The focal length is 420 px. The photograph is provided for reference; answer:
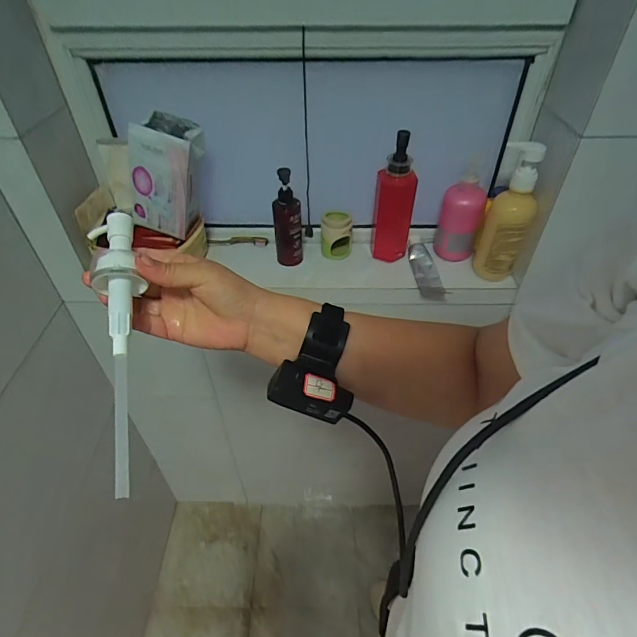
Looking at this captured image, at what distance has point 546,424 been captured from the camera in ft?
0.611

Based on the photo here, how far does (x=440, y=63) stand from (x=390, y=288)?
361mm

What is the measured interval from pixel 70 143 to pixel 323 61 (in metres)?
0.450

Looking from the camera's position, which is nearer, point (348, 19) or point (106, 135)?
point (348, 19)

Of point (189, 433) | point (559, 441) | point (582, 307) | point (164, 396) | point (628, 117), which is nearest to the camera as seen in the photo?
point (559, 441)

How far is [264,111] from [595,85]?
58.2 cm

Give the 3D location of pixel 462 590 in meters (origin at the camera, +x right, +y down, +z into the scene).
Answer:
(0.064, 0.120, 0.186)

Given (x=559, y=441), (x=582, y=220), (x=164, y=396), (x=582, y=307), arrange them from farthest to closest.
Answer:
1. (x=164, y=396)
2. (x=582, y=220)
3. (x=582, y=307)
4. (x=559, y=441)

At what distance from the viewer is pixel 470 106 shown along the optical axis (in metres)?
0.726

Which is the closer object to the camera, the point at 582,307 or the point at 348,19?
the point at 582,307

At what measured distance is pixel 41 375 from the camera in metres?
0.695

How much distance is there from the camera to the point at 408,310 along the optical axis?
2.581 ft

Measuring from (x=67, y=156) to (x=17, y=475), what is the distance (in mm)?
528

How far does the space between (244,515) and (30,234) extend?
103.7 cm

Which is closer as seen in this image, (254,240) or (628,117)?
(628,117)

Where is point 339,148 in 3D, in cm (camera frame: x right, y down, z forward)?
(4.6, -36.7, 90.3)

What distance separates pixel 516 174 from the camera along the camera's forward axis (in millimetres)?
631

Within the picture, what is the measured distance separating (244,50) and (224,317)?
515mm

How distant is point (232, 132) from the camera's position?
0.970 m

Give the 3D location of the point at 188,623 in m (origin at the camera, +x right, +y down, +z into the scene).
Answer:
(-0.352, 0.824, 1.136)

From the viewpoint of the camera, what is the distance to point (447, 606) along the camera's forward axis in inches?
7.48

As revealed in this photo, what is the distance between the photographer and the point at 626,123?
1.763 feet

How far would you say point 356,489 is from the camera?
4.426ft
